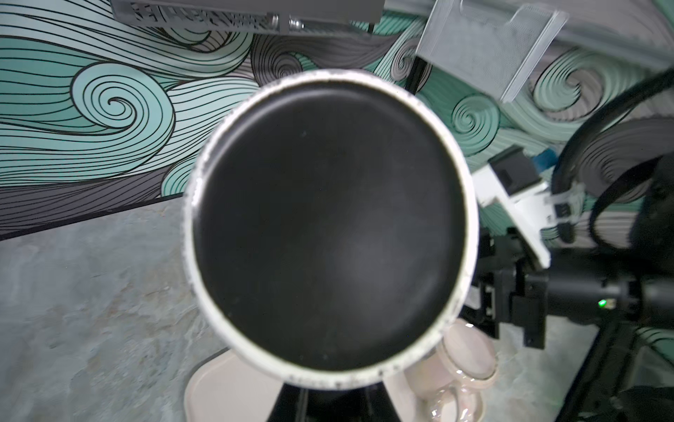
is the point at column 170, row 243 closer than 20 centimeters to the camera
no
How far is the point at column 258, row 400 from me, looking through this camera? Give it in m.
0.330 meters
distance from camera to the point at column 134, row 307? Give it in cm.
38.3 centimeters
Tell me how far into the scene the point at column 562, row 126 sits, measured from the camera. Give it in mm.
527 millimeters
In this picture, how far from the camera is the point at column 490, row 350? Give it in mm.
313 millimeters
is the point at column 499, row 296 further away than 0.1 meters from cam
yes
